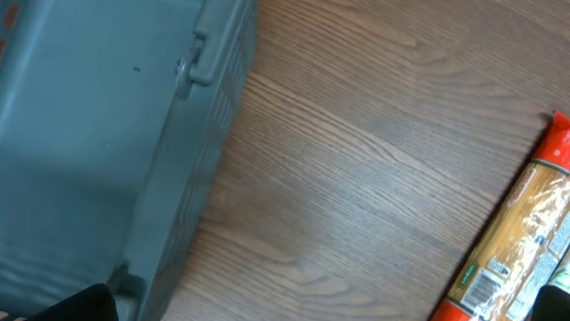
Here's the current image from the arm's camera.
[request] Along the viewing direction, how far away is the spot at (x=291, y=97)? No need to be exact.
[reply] Roughly 445 mm
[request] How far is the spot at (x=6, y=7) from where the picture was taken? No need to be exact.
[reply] Roughly 395 mm
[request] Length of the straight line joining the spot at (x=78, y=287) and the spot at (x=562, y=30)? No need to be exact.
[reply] Roughly 609 mm
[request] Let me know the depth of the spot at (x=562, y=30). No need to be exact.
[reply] Roughly 442 mm
